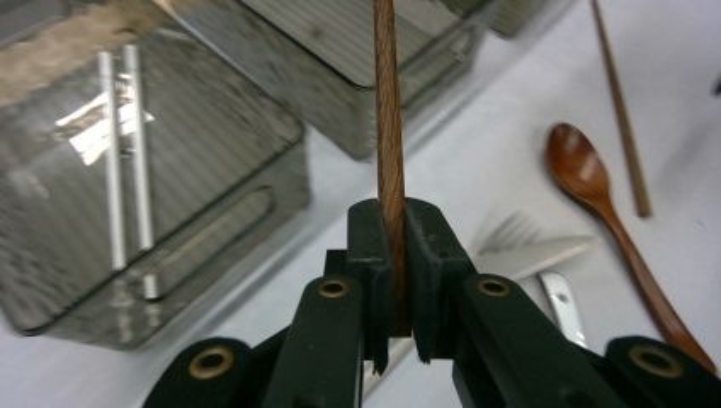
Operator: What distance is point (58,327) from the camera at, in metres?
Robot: Roughly 0.149 m
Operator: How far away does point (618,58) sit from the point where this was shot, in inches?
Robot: Roughly 13.4 in
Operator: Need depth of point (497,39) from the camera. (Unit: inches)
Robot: Roughly 13.6 in
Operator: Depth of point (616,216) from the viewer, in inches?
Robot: Roughly 9.9 in
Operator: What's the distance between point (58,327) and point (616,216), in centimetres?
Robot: Roughly 31.9 cm
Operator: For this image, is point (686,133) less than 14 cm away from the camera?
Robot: No
